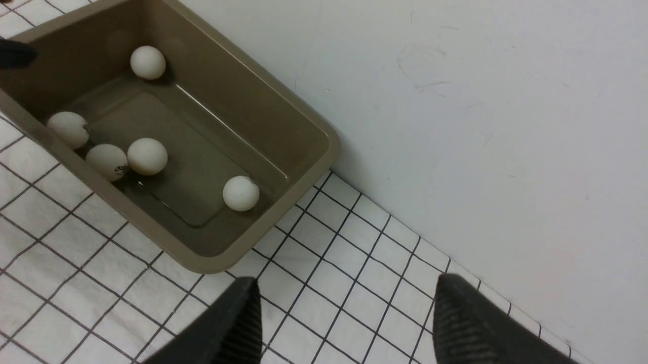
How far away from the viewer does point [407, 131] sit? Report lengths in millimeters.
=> ~500 mm
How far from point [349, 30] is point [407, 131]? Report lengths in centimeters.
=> ~12.2 cm
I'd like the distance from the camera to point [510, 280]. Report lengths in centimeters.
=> ~56.9 cm
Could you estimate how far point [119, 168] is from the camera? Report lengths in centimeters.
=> ~47.7 cm
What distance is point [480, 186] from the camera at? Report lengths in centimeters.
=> ~49.7 cm
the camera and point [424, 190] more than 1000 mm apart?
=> no
